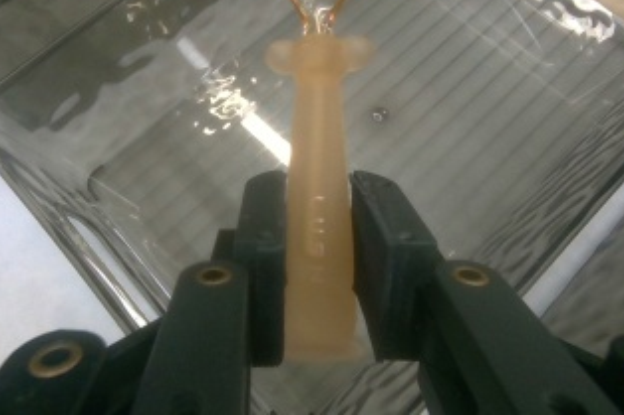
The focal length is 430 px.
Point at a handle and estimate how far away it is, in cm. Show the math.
Position in the image: (318, 58)
Opposite edges: (318, 34), (318, 358)
Span in the image = 358 - 34 = 324 px
Physical span ≈ 6.3 cm
Distance = focal length · physical span / span in the image = 430 · 6.3 / 324 = 8.4 cm
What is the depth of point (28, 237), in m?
0.203
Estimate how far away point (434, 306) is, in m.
0.066
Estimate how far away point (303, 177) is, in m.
0.084
